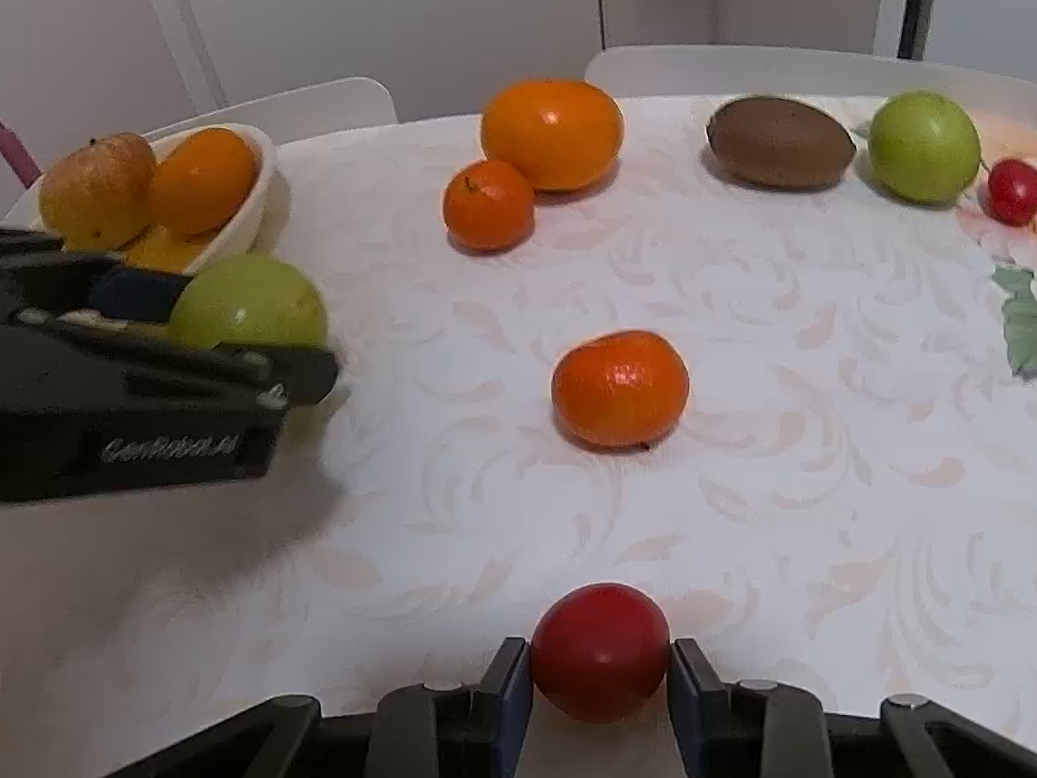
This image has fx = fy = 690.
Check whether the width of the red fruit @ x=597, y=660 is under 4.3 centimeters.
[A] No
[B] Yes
[B] Yes
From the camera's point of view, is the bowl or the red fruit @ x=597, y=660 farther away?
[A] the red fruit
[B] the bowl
[B] the bowl
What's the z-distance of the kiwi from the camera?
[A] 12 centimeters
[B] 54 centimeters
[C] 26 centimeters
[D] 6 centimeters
[C] 26 centimeters
